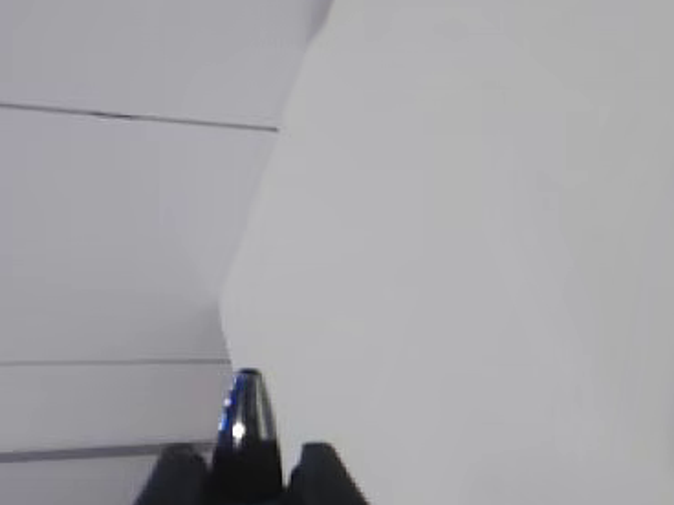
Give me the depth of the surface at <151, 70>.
0.899 m.
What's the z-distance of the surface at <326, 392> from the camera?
0.885 m.
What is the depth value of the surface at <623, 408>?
0.524 m.
